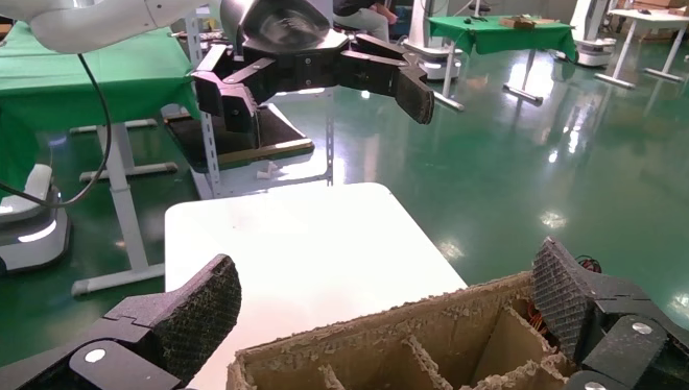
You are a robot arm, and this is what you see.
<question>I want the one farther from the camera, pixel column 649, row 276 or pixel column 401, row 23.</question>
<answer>pixel column 401, row 23</answer>
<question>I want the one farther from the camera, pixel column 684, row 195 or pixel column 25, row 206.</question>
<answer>pixel column 684, row 195</answer>
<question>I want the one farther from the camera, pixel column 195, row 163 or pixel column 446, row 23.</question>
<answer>pixel column 446, row 23</answer>
